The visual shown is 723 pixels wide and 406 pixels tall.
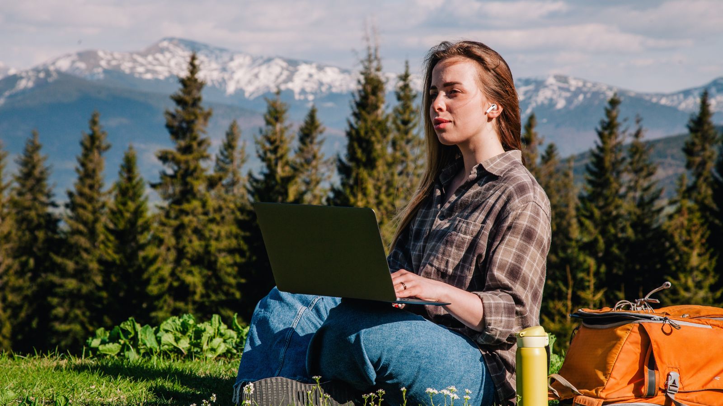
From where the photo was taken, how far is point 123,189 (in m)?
36.8

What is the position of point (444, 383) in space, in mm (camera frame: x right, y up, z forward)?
(363, -789, 2746)

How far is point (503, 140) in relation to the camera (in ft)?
11.4

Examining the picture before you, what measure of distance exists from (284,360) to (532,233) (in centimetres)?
134

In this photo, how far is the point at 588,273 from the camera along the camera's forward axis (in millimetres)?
37562

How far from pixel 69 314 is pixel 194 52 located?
59.2 ft

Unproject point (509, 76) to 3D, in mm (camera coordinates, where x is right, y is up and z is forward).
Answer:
(817, 697, 3465)

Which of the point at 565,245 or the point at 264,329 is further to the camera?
the point at 565,245

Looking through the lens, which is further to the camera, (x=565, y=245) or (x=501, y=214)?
(x=565, y=245)

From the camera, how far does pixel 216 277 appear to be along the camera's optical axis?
36.0 meters

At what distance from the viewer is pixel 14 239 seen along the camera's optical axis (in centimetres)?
4122

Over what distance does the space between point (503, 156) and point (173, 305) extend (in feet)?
112

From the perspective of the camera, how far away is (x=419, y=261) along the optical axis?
3.29 meters

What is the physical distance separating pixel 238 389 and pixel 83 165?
47347 millimetres

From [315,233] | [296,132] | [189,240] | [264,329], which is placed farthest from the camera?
[296,132]

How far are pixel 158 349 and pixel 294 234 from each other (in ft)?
10.3

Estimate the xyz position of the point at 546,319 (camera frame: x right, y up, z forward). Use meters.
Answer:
(9.44, -5.96, 32.03)

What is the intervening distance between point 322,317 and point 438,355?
904 millimetres

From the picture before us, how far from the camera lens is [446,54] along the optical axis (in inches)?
137

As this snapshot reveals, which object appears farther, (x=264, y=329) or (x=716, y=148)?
(x=716, y=148)

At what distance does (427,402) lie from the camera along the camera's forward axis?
279cm

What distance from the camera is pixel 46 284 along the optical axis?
40188 mm

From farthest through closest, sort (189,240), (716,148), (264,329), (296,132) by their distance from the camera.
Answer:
(716,148), (296,132), (189,240), (264,329)
